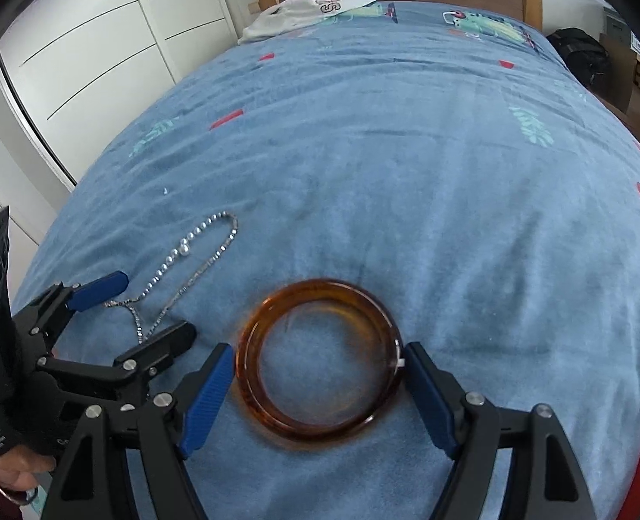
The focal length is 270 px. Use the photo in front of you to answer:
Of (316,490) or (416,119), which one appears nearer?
(316,490)

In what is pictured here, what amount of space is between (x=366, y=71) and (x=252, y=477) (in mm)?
425

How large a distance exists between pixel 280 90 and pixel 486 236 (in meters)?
0.303

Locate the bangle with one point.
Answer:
(322,364)

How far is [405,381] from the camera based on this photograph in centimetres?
9.7

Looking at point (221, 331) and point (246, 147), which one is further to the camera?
point (246, 147)

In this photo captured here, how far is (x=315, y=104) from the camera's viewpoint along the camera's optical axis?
24.5 centimetres

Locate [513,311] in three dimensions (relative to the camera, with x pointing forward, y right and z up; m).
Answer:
(0.100, 0.093, -0.023)

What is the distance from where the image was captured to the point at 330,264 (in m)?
0.133

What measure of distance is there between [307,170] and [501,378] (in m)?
0.171

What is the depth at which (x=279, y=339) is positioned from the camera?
11.9cm

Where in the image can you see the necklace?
(193,269)

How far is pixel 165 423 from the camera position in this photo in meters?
0.055

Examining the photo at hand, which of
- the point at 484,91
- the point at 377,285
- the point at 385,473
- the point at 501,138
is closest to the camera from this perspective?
the point at 385,473

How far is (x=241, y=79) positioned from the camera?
1.243 feet

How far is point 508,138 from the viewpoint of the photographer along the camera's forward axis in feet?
0.573

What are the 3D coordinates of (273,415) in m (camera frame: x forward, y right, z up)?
(0.097, -0.020, -0.066)

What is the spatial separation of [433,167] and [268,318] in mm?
141

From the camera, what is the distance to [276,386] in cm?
10.7
